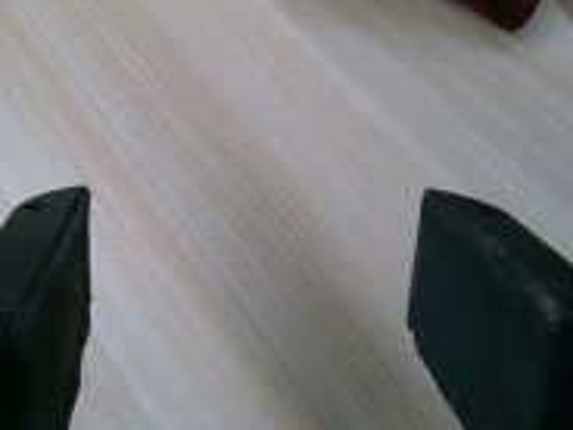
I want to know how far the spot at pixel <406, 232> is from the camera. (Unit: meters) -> 0.155 meters
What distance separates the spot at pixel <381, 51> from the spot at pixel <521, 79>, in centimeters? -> 3.1 centimeters
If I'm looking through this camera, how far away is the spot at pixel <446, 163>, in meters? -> 0.157 meters
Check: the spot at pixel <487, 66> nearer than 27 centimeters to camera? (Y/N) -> Y
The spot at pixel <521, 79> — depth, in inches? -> 6.3 inches
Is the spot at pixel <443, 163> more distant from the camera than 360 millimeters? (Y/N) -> N
